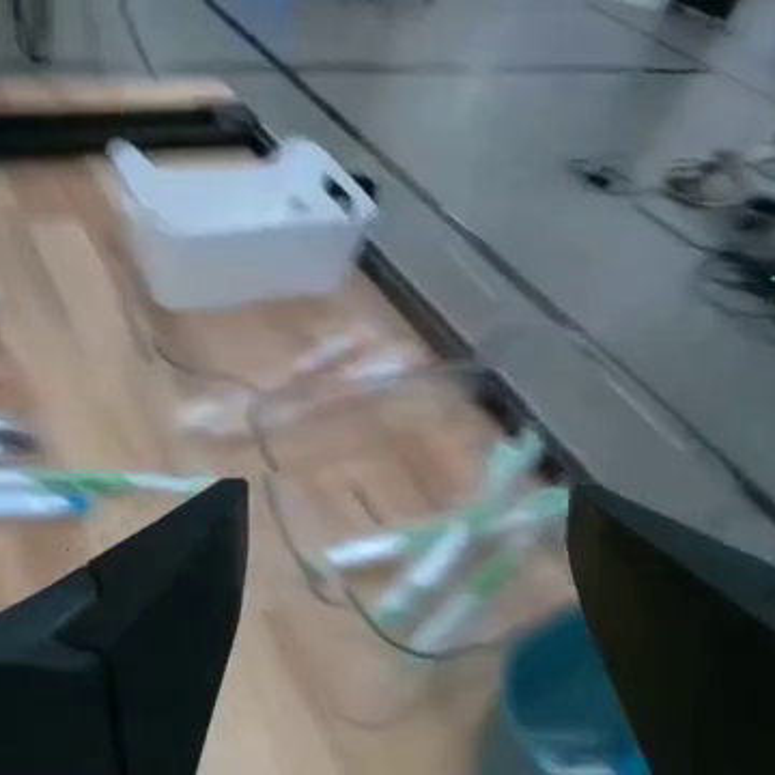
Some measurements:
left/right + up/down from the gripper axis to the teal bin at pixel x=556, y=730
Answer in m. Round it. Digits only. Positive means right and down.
+0.11, +0.26

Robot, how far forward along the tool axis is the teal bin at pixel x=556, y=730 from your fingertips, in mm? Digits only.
200

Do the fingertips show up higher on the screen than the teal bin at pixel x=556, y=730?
yes

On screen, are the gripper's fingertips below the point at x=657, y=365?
yes

